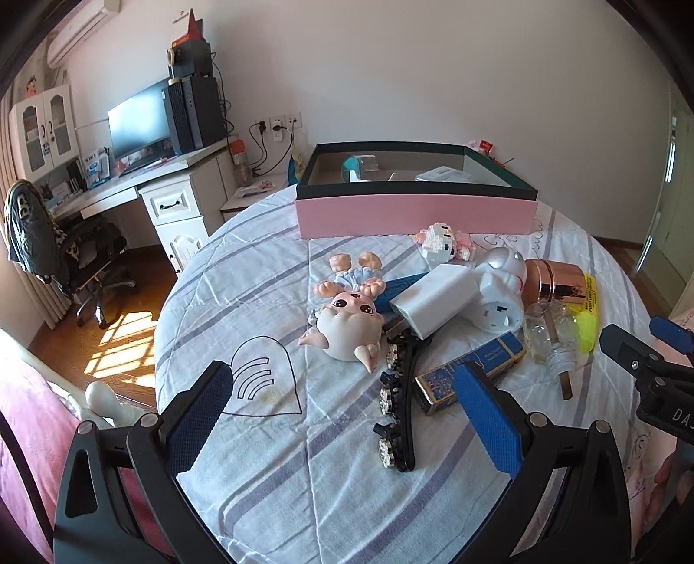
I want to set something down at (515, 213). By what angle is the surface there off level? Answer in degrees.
89
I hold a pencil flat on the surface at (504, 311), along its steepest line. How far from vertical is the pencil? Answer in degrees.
7
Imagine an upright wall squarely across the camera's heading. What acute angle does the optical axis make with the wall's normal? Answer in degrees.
39
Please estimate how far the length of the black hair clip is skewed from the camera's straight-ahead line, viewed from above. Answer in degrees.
17
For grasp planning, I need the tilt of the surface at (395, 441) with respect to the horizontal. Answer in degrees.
19
